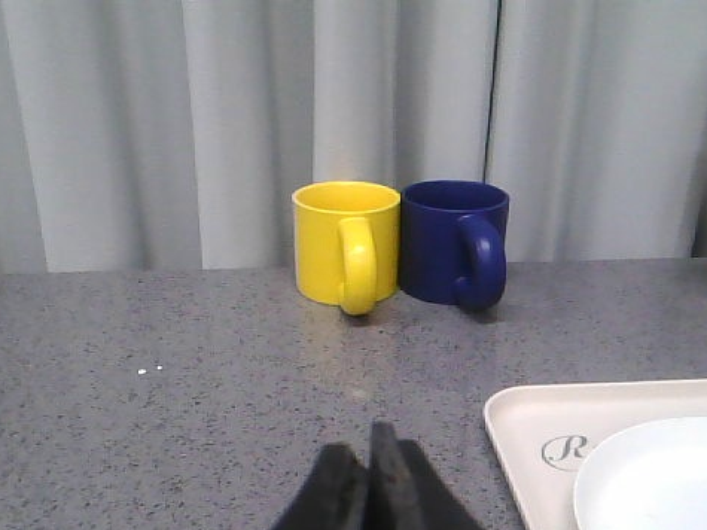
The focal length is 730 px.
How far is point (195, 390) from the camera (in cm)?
48.2
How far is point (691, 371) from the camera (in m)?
0.51
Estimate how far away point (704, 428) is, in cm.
41.1
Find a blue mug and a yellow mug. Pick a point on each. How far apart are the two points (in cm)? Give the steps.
Blue mug: pixel (451, 259), depth ≈ 58.3 cm
Yellow mug: pixel (346, 219), depth ≈ 56.4 cm
Gap in the image plane ≈ 8.9 cm
Depth gap = 58.3 - 56.4 = 1.9 cm
Total distance = sqrt(gap in the image plane^2 + depth gap^2) = sqrt(8.9^2 + 1.9^2) = 9.1 cm
